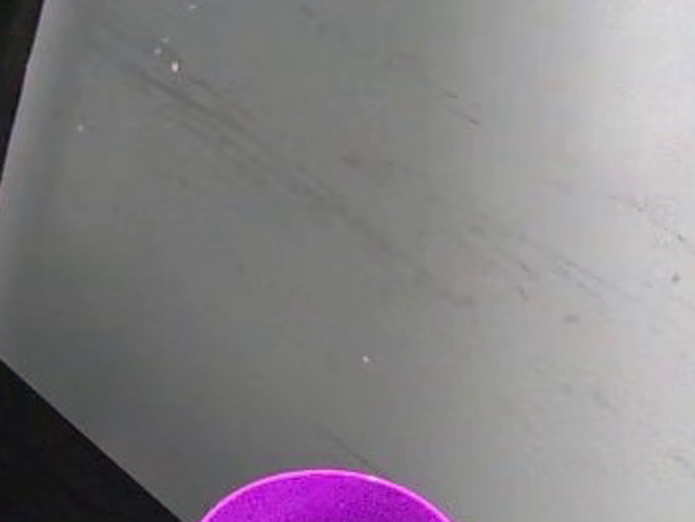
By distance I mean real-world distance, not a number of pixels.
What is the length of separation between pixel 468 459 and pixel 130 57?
0.52m

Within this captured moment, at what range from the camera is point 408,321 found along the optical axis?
2.373ft

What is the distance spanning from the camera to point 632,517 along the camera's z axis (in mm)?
663

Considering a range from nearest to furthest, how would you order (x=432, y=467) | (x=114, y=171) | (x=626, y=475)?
1. (x=626, y=475)
2. (x=432, y=467)
3. (x=114, y=171)

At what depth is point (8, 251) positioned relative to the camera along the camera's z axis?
0.92 meters

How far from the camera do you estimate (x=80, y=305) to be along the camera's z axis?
88.4 centimetres

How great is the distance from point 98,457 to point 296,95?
0.39m

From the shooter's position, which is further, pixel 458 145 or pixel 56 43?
pixel 56 43

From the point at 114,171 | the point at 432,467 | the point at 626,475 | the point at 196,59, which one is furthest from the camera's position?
the point at 114,171

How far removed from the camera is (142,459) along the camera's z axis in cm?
87.5

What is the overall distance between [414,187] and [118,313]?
36.9 cm

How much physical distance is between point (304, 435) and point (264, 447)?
0.05m

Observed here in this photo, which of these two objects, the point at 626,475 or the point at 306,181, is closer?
the point at 626,475

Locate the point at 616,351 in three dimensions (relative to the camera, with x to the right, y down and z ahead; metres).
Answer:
(0.215, 0.074, 0.656)

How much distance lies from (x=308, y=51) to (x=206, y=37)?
0.370 feet

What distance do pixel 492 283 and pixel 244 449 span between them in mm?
317

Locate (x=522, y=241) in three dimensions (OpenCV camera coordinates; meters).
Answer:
(0.144, -0.015, 0.677)

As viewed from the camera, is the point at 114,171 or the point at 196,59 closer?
the point at 196,59

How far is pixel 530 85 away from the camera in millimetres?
663

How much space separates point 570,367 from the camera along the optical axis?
67.1cm

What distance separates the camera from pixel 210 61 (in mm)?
778

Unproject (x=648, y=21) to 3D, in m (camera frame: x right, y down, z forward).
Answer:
(0.222, -0.177, 0.626)

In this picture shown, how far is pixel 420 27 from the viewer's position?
0.69 meters
